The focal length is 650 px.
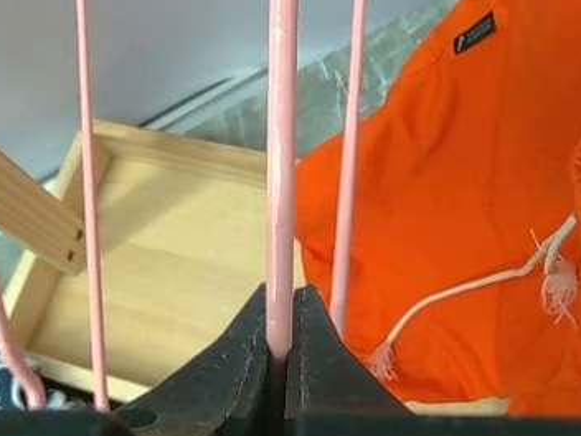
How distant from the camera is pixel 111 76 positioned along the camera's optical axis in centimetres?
61.0

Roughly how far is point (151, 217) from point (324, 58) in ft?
0.796

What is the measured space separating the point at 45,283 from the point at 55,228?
0.059m

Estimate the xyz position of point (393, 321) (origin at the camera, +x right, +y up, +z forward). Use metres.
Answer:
(0.087, -0.087, 0.546)

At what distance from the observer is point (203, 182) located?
632 mm

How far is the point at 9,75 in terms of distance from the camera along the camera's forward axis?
0.550 metres

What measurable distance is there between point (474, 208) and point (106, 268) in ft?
1.112

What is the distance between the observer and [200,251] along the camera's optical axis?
0.605 metres

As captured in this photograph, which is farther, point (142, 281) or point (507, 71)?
point (142, 281)

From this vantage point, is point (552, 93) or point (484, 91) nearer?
point (552, 93)

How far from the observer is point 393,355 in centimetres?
52.7

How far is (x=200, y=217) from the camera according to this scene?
2.030 ft

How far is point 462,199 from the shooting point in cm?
51.3

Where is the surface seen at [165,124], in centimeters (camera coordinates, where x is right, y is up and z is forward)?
(-12.9, 9.7, 67.9)

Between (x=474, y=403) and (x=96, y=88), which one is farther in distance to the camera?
(x=96, y=88)

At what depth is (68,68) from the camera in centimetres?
57.6

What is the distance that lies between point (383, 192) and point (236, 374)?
18.01 inches
